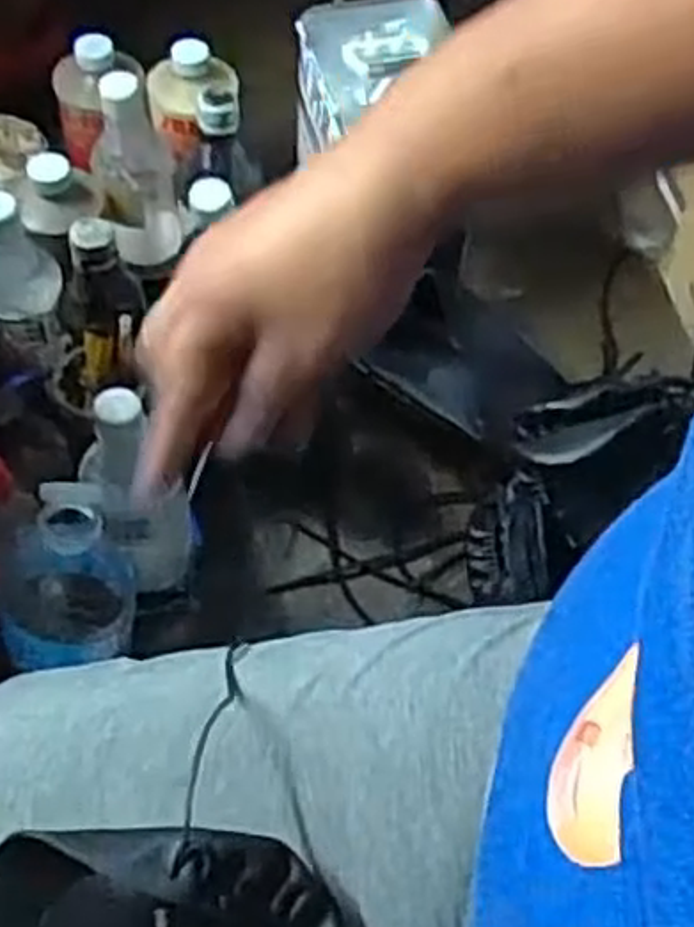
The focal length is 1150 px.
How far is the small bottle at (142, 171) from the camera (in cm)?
91.8
